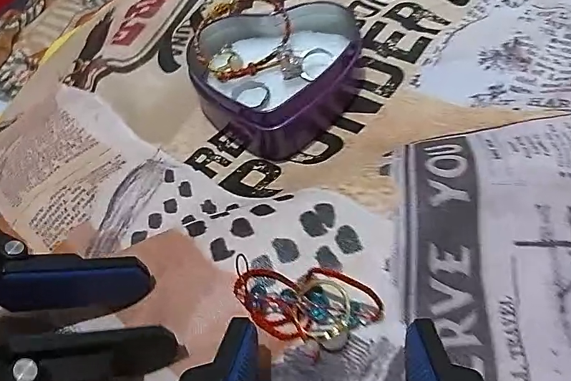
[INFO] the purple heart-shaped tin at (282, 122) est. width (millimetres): 93
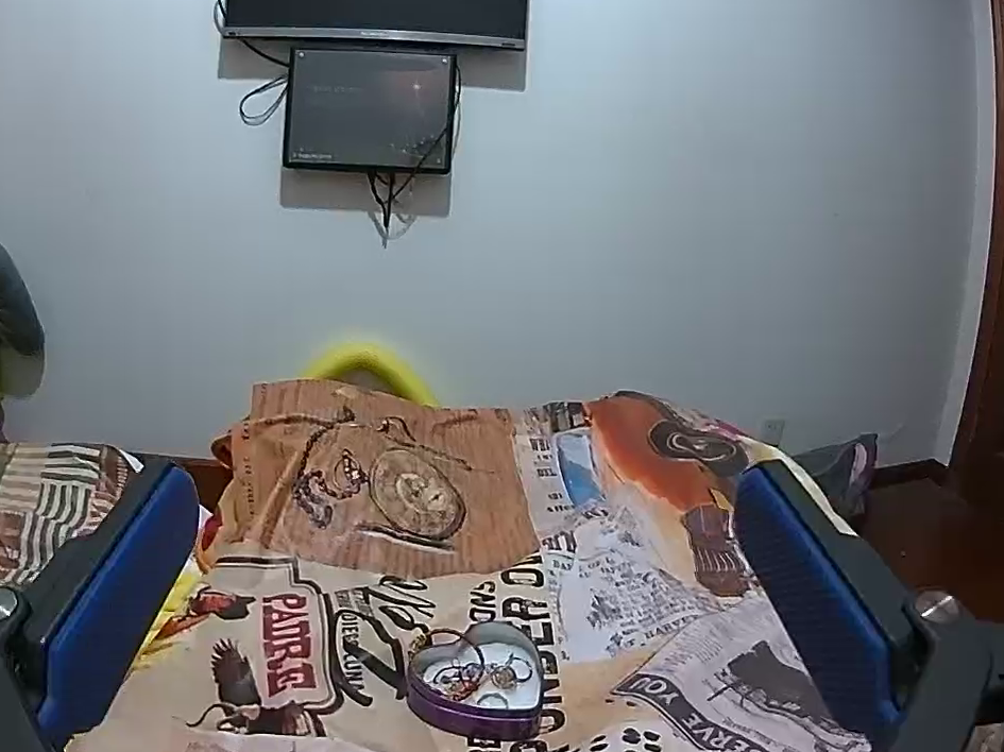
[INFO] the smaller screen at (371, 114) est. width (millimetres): 392
